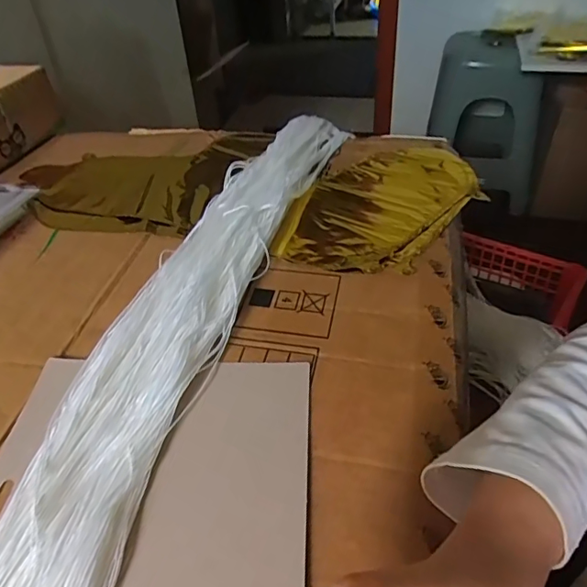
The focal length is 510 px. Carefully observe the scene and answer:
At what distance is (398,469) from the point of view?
266mm

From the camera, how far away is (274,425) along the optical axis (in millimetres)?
280

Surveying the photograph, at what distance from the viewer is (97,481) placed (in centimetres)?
24.7

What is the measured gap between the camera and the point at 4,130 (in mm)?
553

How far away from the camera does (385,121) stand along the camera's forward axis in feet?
7.926

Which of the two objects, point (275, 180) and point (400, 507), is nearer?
point (400, 507)

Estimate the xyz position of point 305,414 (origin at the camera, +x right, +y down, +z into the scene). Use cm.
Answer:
(0.7, 6.7, 28.8)

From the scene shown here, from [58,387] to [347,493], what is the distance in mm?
182

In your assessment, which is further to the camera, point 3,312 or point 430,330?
point 3,312

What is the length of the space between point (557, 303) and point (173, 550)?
2.464ft

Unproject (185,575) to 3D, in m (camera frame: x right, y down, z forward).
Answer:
(-0.048, 0.125, 0.227)

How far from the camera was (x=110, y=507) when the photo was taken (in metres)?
0.238

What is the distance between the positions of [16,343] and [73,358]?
0.162 feet

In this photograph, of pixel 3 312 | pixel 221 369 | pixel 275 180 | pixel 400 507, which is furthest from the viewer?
pixel 275 180

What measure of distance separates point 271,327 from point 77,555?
17.1 centimetres

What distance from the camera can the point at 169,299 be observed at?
0.332 metres

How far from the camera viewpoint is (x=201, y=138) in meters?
0.578

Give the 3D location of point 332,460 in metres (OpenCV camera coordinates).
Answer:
(0.020, 0.088, 0.269)

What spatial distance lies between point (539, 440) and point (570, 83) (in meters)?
1.746

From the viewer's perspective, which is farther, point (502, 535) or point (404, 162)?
point (404, 162)

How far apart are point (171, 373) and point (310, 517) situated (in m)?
0.110

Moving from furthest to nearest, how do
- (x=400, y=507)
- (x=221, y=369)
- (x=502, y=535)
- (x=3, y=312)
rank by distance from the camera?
(x=3, y=312) → (x=221, y=369) → (x=400, y=507) → (x=502, y=535)

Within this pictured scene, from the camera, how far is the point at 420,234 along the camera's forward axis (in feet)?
1.378
